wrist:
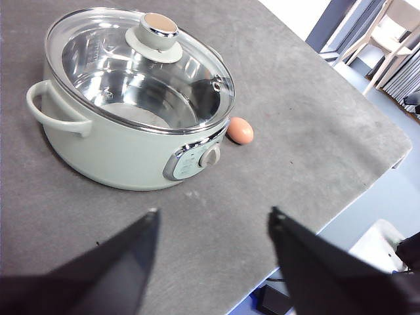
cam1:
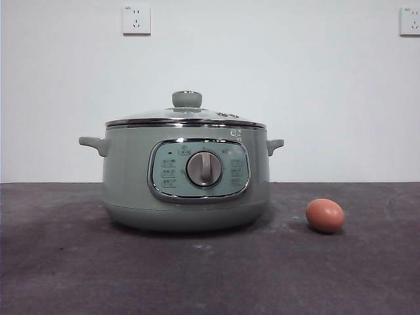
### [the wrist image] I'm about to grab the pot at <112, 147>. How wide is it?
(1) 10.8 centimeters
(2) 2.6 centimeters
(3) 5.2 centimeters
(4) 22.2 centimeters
(4)

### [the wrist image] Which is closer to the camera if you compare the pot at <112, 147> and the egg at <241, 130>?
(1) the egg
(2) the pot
(2)

